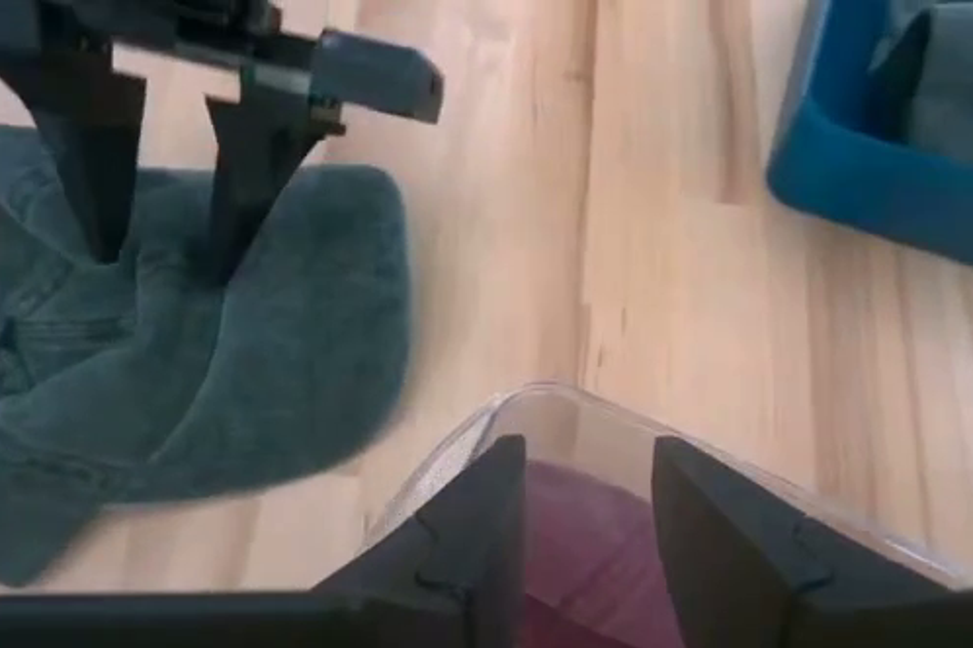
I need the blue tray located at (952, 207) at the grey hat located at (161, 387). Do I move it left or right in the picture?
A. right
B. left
B. left
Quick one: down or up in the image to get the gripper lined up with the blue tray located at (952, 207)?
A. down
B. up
B. up
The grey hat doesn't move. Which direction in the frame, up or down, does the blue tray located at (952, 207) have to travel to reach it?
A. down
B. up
A. down
